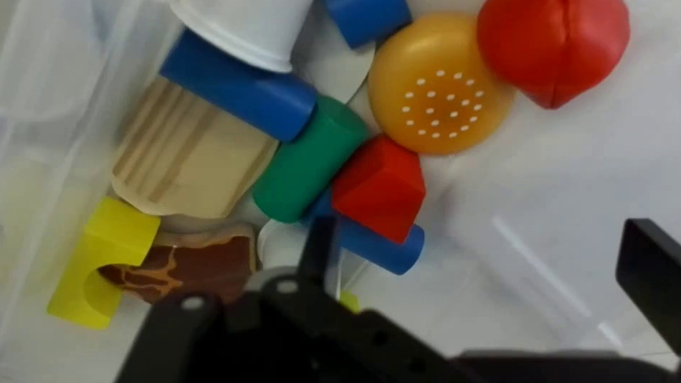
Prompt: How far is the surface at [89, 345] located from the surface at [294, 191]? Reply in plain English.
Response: Roughly 0.185 m.

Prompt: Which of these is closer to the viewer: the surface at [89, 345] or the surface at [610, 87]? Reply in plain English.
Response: Going with the surface at [610, 87].

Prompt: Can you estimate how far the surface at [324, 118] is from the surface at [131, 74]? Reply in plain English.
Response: Around 0.088 m, point to point.

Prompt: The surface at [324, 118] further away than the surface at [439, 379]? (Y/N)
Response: Y

